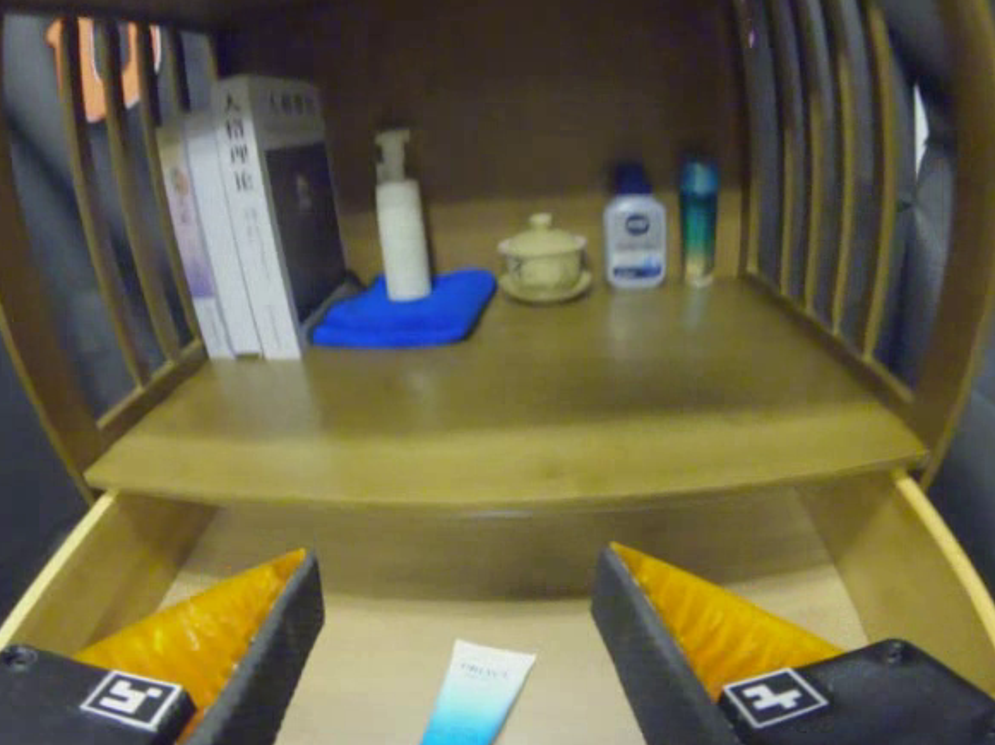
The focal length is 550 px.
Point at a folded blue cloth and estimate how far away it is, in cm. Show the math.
Position in the image: (403, 310)
Edges: (319, 322), (487, 303)
Size in the image = √((487 − 319)² + (322 − 303)²) = 169 px
True size ≈ 14.8 cm
Depth = focal length × true size / size in the image = 550 × 14.8 / 169 = 48.2 cm
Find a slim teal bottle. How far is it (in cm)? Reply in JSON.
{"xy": [699, 216], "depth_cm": 48.7}
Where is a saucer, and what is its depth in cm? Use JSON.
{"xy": [545, 298], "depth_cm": 49.1}
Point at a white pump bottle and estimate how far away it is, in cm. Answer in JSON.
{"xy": [401, 216], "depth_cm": 50.3}
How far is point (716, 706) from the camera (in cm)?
6.7
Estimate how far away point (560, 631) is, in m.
0.293
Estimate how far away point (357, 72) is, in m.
0.473
